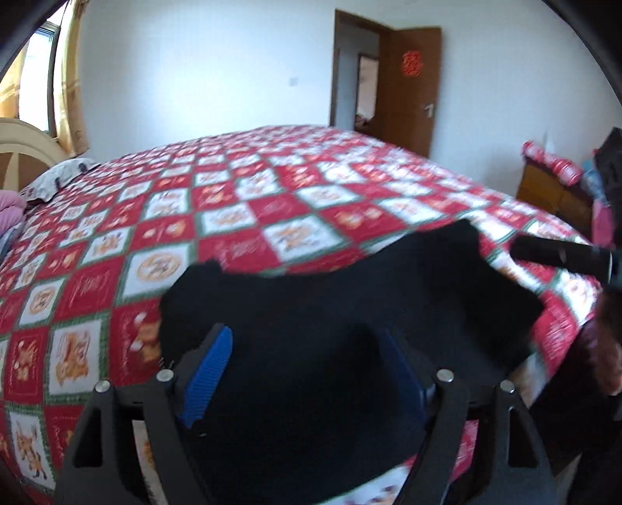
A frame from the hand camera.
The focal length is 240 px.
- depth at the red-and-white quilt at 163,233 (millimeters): 285
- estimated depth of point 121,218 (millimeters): 327
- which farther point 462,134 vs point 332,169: point 462,134
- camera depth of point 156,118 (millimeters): 1554
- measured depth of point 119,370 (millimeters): 131
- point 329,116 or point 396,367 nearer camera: point 396,367
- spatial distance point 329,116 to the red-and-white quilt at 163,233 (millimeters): 2608
